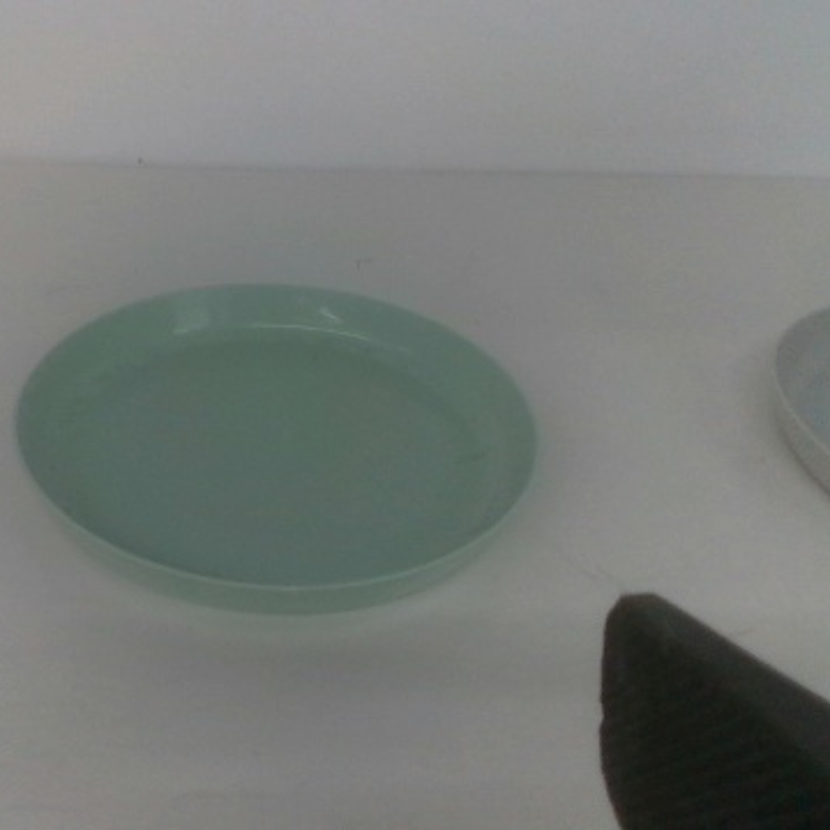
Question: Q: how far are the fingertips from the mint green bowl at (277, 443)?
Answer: Estimated at 10.3 inches.

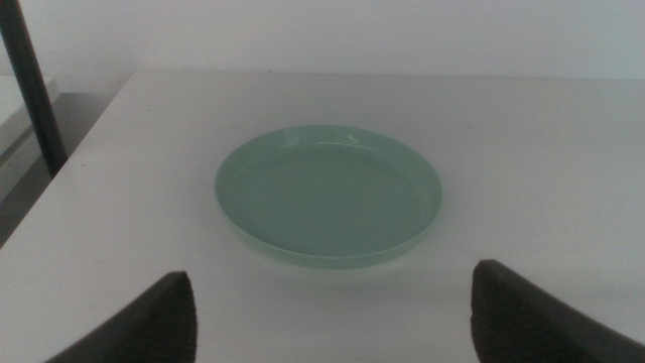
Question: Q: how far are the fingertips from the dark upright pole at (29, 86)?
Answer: Estimated at 14.1 inches.

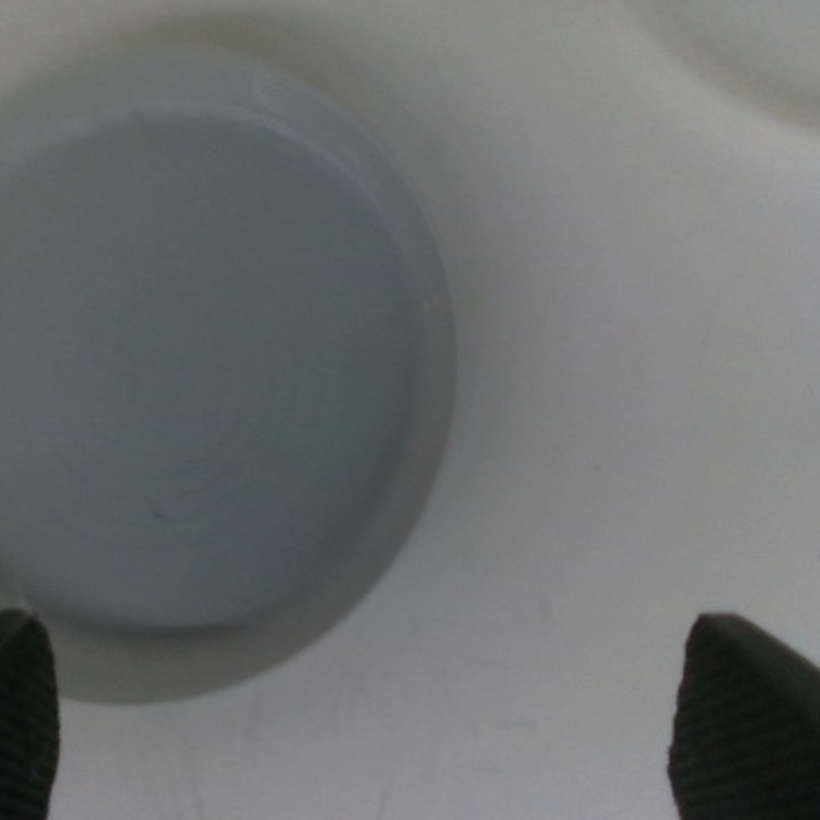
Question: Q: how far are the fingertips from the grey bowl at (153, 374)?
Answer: Estimated at 7.7 inches.

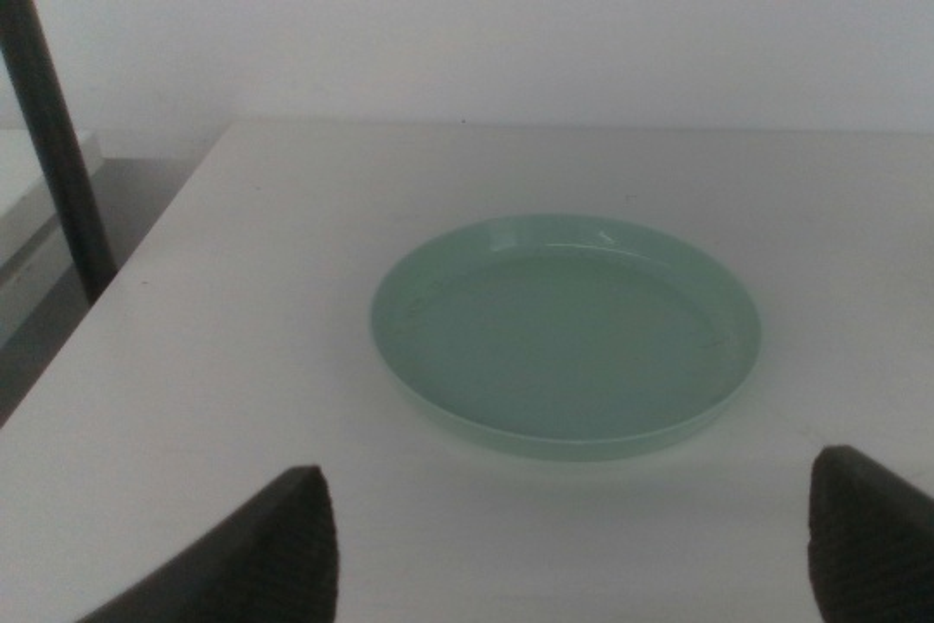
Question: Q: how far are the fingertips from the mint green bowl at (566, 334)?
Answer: Estimated at 10.3 inches.

